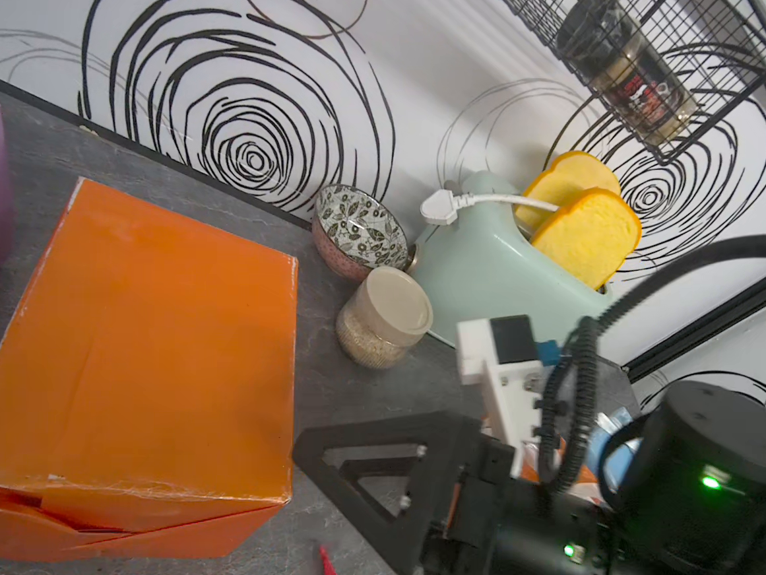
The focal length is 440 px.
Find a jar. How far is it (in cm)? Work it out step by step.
Location: (386, 314)
Edge pixels: (353, 359), (415, 281)
Size in pixels = sqrt((415 - 353)**2 + (359 - 281)**2) = 100 px
Real size ~ 9.8 cm
Distance = focal length * real size / size in pixels = 440 * 9.8 / 100 = 43.1 cm
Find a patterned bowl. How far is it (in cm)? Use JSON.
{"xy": [359, 237], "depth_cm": 54.6}
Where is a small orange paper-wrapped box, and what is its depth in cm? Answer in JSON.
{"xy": [122, 449], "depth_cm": 20.8}
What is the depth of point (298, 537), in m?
0.343
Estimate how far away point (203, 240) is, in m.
0.294
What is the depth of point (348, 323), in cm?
44.6
